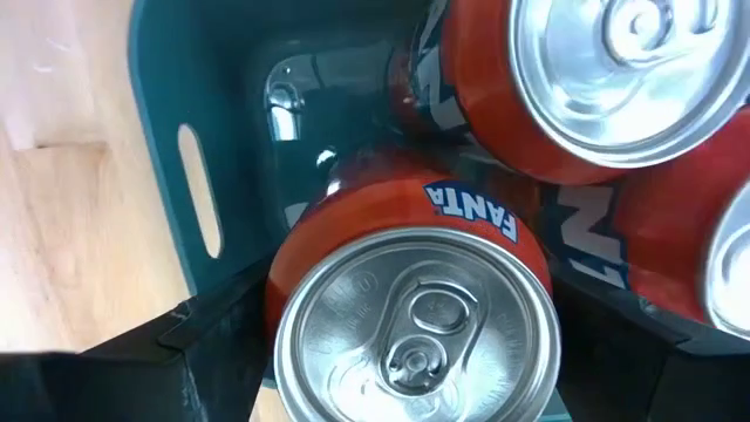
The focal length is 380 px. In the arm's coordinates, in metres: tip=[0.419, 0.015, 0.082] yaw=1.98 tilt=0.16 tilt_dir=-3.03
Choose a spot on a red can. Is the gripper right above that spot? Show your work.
Red can: pixel (417, 315)
Where the gripper would land: (411, 275)
Offset right in the picture ~ -0.004 m
Offset up in the picture ~ 0.006 m, after correcting for the viewing angle (in raw pixels, the point is below the landing spot)
Picture right, in the arm's axes = (cos(yaw), sin(yaw)) = (cos(1.98), sin(1.98)) = (-0.398, 0.917)
Picture up, in the arm's axes = (-sin(yaw), cos(yaw)) = (-0.917, -0.398)
Move = offset right * picture right + offset up * picture up = -0.004 * (-0.398, 0.917) + 0.006 * (-0.917, -0.398) = (-0.004, -0.006) m
New position = tip + move = (0.419, 0.015) + (-0.004, -0.006) = (0.415, 0.009) m
Length of the move = sqrt((-0.004)**2 + (-0.006)**2) = 0.007 m
Lined up (within 0.02 m)? 0.007 < 0.02, so yes
